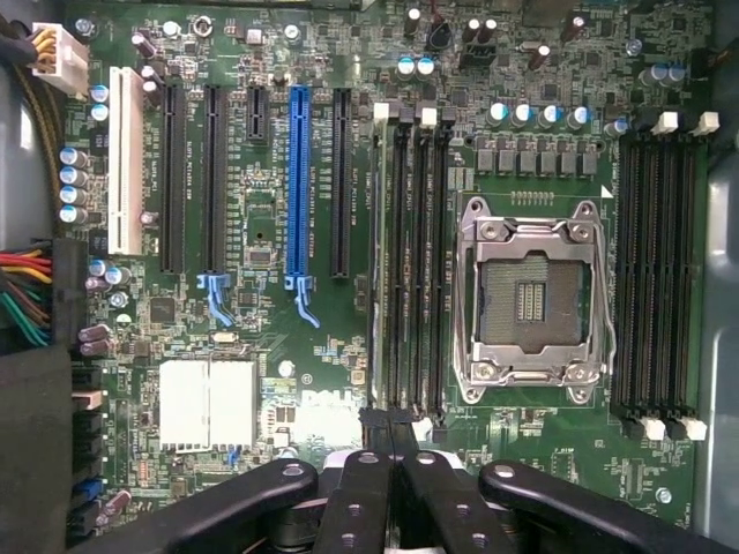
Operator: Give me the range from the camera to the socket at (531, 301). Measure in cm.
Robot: It's about 22.8 centimetres away.
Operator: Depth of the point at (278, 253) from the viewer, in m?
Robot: It's about 0.226 metres away.
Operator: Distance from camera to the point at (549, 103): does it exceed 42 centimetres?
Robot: no
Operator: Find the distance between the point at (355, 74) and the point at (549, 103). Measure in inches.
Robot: About 3.9 inches, straight-line.
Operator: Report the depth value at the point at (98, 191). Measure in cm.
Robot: Maybe 22.2 centimetres.
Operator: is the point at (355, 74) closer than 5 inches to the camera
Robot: no
